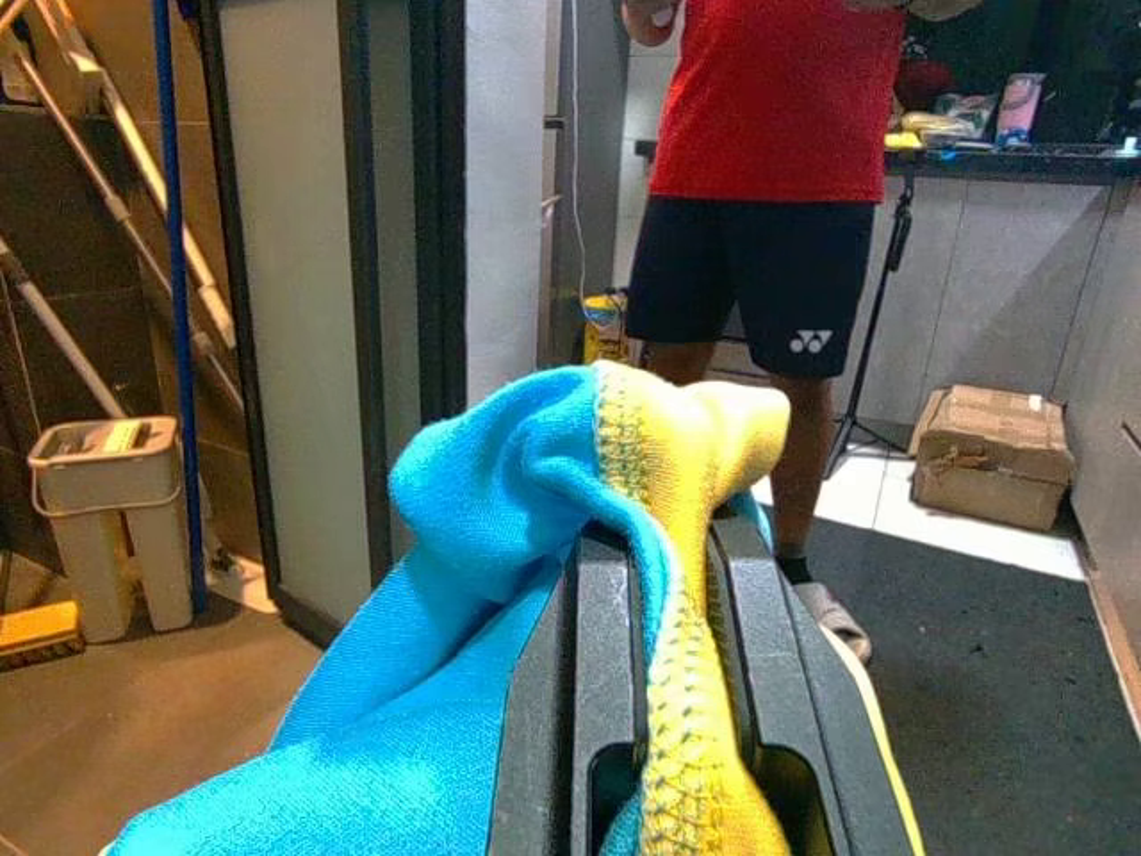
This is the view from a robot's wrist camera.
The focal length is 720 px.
If this photo were mirrored left to right, would the red garment at (778, 102) end up on the right half?
=> No
If this photo were printed on thin paper and viewed from the back against a light, which side would the mop bucket at (109, 473) be on, right or left?
=> Right
